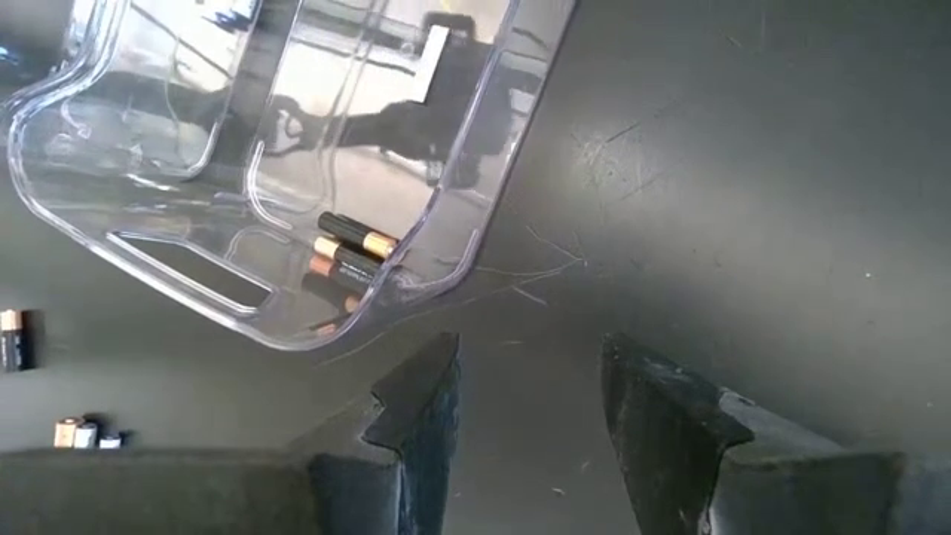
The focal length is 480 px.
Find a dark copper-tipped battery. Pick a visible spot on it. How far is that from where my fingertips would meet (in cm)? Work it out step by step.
Where the fingertips would meet: at (523, 353), depth ≈ 10.9 cm
Dark copper-tipped battery: at (329, 247), depth ≈ 25.1 cm
Forward = object depth - fingertip depth = 25.1 - 10.9 = 14.2 cm
Right of the fingertips ≈ -8.8 cm
Down from the fingertips ≈ -3.1 cm
Distance = sqrt(forward^2 + right^2 + down^2) = sqrt(14.2^2 + (-8.8)^2 + (-3.1)^2) = 17.0 cm
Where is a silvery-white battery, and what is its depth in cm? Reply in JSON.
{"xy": [86, 433], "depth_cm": 30.6}
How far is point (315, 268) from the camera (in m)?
0.258
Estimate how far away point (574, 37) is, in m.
0.229
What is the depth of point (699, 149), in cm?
21.2
